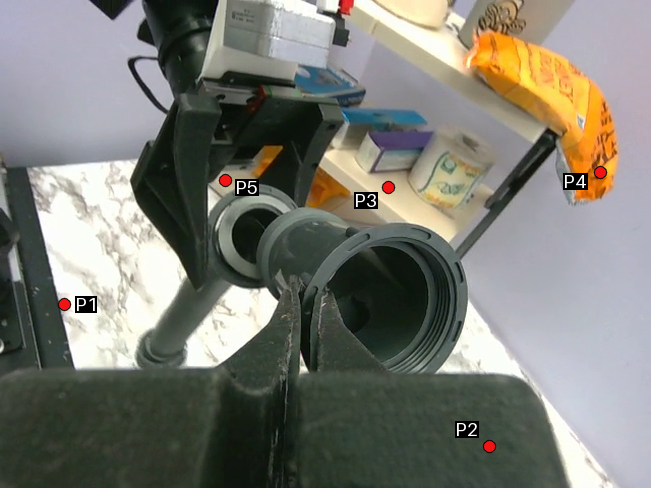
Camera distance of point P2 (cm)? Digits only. 3.0
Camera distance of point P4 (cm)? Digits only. 45.9
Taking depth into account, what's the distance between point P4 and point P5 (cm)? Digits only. 54.0
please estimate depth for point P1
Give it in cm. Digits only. 56.8
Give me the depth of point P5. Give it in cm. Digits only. 68.0
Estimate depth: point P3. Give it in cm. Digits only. 61.2
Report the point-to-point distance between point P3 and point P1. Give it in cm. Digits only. 50.3
